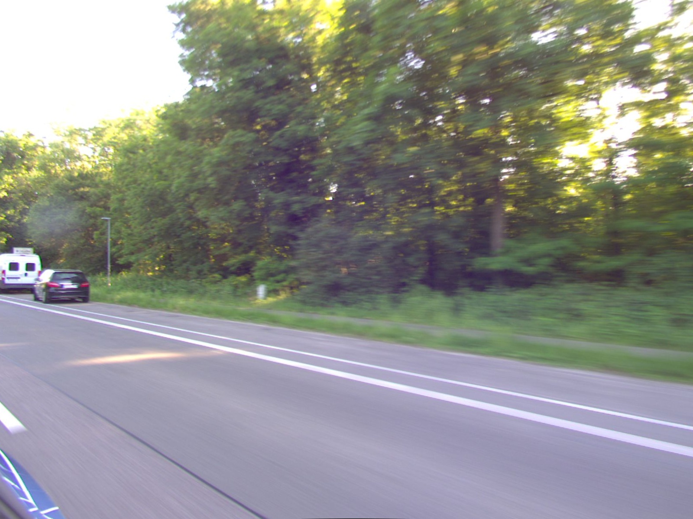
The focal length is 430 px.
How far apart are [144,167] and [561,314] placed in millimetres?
24102

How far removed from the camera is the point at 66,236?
128 ft

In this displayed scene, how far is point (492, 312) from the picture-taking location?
1241cm

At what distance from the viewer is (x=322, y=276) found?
17695 millimetres

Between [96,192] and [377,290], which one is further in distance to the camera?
[96,192]

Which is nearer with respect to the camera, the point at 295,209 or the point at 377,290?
the point at 377,290

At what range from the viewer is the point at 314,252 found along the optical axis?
17344 millimetres

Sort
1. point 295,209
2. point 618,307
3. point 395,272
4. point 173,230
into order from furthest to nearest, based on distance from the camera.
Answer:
point 173,230 → point 295,209 → point 395,272 → point 618,307

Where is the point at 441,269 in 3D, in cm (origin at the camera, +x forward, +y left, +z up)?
(1878, -417, -42)

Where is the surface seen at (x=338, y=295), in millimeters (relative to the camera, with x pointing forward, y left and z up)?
(17981, 321, -1443)

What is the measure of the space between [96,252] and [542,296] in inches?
1419

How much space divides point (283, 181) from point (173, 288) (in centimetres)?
1071

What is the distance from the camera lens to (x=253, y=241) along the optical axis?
23248 mm

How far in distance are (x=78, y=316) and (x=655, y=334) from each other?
16.8 m

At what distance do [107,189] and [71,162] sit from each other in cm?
1434

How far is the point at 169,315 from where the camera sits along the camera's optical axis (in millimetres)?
15719

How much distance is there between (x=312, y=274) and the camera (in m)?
17.6

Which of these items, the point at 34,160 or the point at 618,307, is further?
the point at 34,160

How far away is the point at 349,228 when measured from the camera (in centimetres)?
1857

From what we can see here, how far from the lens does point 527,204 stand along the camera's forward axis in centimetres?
1512

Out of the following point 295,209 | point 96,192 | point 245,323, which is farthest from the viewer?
point 96,192

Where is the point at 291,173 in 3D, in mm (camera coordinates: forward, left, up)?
(21236, 2696, 4104)

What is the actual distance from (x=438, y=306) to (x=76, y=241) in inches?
1442
